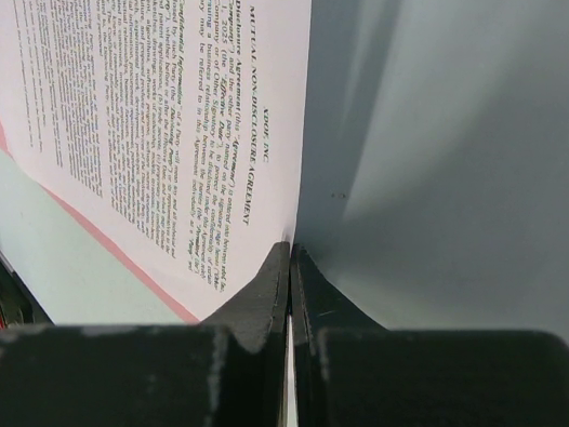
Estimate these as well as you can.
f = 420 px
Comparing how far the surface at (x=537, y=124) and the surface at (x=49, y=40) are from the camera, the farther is the surface at (x=49, y=40).
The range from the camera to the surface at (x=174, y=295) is 0.22 m.
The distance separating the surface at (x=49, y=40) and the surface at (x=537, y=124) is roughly 0.25 m.
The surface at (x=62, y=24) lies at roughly 0.22 m from the camera.
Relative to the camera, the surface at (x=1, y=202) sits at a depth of 0.39 m.
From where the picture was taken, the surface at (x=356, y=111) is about 0.12 m away.
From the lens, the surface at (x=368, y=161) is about 0.13 m away.
